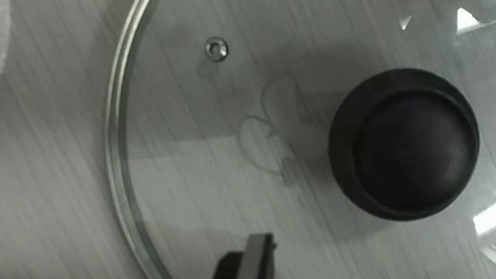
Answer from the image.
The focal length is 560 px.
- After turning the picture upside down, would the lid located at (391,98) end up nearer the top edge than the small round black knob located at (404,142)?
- No
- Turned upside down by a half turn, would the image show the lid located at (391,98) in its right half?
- No
